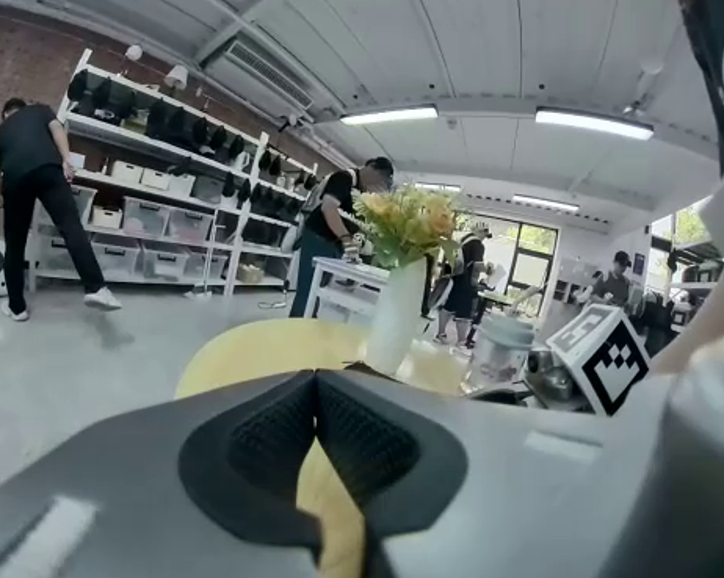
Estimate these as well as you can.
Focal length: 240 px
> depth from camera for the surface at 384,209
Around 0.34 m.
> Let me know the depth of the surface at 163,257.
Depth: 1.72 m.
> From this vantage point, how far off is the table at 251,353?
The depth is 0.36 m.
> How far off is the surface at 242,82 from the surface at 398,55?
It's about 1.91 m.
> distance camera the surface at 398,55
1.77 m from the camera.
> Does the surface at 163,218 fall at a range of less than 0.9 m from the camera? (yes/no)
No
